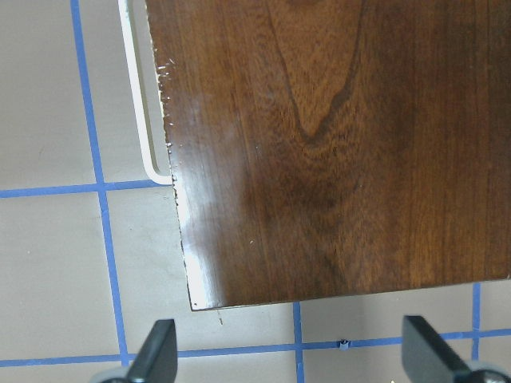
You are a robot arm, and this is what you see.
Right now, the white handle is two hundred sixty-six millimetres from the gripper tips.
